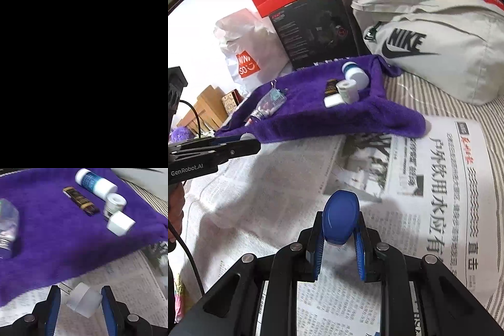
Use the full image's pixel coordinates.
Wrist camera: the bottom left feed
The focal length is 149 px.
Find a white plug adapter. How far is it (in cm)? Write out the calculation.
Location: (85, 299)
Edges: (71, 309), (86, 284)
Apparent span = sqrt((86 - 71)^2 + (309 - 284)^2) = 29 px
Physical span ≈ 2.1 cm
Distance from the camera = focal length * physical span / apparent span = 149 * 2.1 / 29 = 10.8 cm
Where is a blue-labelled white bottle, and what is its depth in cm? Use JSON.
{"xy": [94, 183], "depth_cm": 23.7}
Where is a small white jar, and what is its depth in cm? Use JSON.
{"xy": [114, 204], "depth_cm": 21.0}
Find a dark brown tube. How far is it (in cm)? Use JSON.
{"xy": [80, 200], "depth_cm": 23.2}
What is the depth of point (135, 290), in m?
0.172
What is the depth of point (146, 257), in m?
0.201
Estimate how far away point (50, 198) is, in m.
0.242
